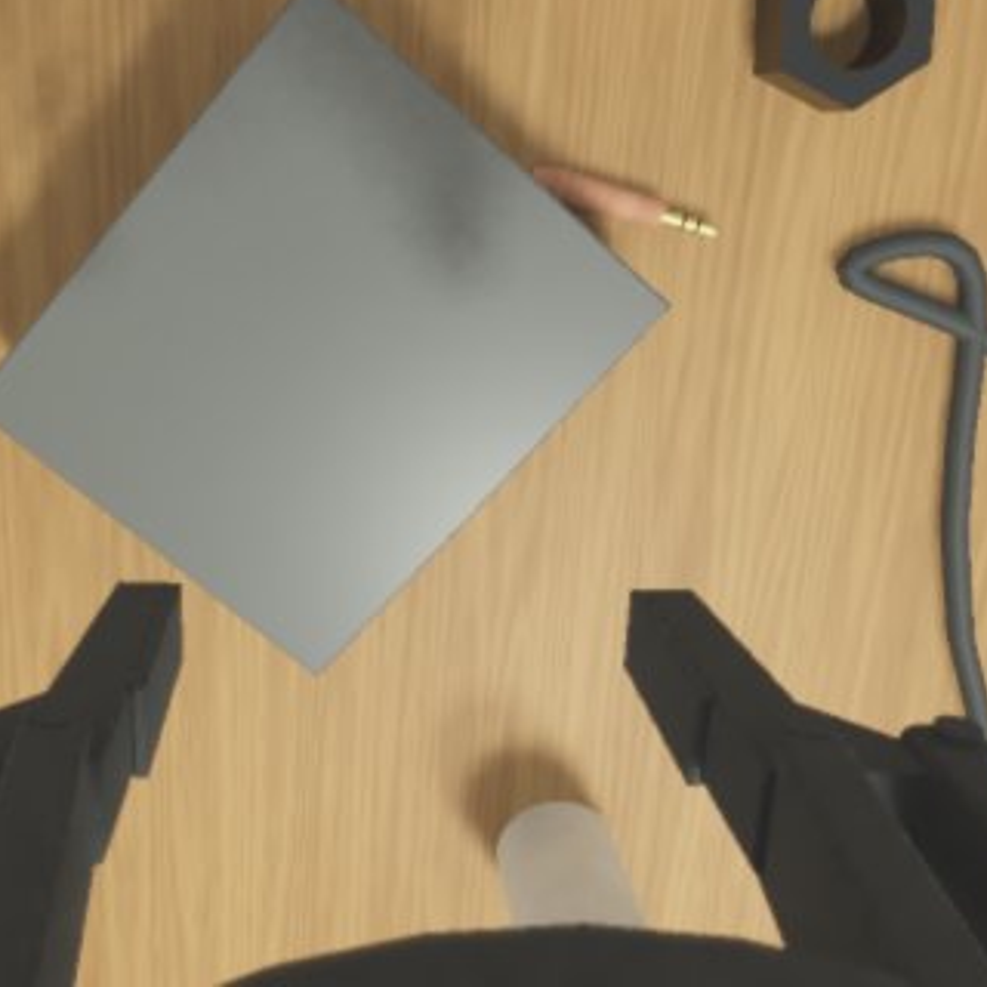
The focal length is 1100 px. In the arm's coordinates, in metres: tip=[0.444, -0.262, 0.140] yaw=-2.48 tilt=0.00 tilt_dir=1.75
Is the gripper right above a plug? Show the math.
Plug: pixel (615, 202)
Where the gripper would land: (382, 449)
Error right in the picture ≈ 0.053 m
Error up in the picture ≈ 0.050 m
Picture right, in the arm's axes = (cos(yaw), sin(yaw)) = (cos(-2.48), sin(-2.48)) = (-0.789, -0.614)
Picture up, in the arm's axes = (-sin(yaw), cos(yaw)) = (0.614, -0.789)
Move = error right × picture right + error up × picture up = 0.053 × (-0.789, -0.614) + 0.050 × (0.614, -0.789) = (-0.011, -0.072) m
Target = tip + move = (0.444, -0.262) + (-0.011, -0.072) = (0.433, -0.334) m
Distance to move = √((-0.011)² + (-0.072)²) = 0.073 m
Lined up (within 0.02 m)? 0.073 ≥ 0.02, so no
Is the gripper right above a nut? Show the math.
Nut: pixel (889, 7)
Where the gripper would land: (382, 449)
Error right in the picture ≈ 0.109 m
Error up in the picture ≈ 0.093 m
Picture right, in the arm's axes = (cos(yaw), sin(yaw)) = (cos(-2.48), sin(-2.48)) = (-0.789, -0.614)
Picture up, in the arm's axes = (-sin(yaw), cos(yaw)) = (0.614, -0.789)
Move = error right × picture right + error up × picture up = 0.109 × (-0.789, -0.614) + 0.093 × (0.614, -0.789) = (-0.029, -0.140) m
Target = tip + move = (0.444, -0.262) + (-0.029, -0.140) = (0.415, -0.402) m
Distance to move = √((-0.029)² + (-0.140)²) = 0.143 m
Lined up (within 0.02 m)? 0.143 ≥ 0.02, so no
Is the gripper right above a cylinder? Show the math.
Cylinder: pixel (565, 868)
Where the gripper would land: (382, 449)
Error right in the picture ≈ 0.049 m
Error up in the picture ≈ -0.113 m
Picture right, in the arm's axes = (cos(yaw), sin(yaw)) = (cos(-2.48), sin(-2.48)) = (-0.789, -0.614)
Picture up, in the arm's axes = (-sin(yaw), cos(yaw)) = (0.614, -0.789)
Move = error right × picture right + error up × picture up = 0.049 × (-0.789, -0.614) + (-0.113) × (0.614, -0.789) = (-0.108, 0.059) m
Target = tip + move = (0.444, -0.262) + (-0.108, 0.059) = (0.336, -0.203) m
Distance to move = √((-0.108)² + 0.059²) = 0.123 m
Lined up (within 0.02 m)? 0.123 ≥ 0.02, so no
